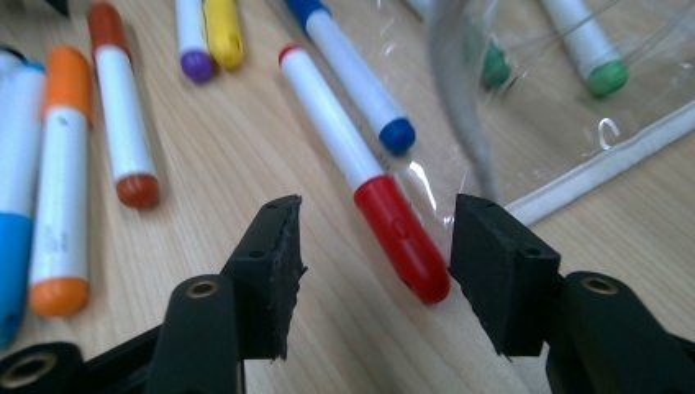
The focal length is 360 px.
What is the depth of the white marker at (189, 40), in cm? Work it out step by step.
True span ~ 1.3 cm
Edge pixels: (179, 42), (205, 39)
Span in the image = sqrt((205 - 179)**2 + (42 - 39)**2) = 26 px
Depth = focal length * true span / span in the image = 360 * 1.3 / 26 = 18.0 cm
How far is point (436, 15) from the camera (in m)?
0.06
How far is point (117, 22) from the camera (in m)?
0.18
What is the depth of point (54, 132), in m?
0.15
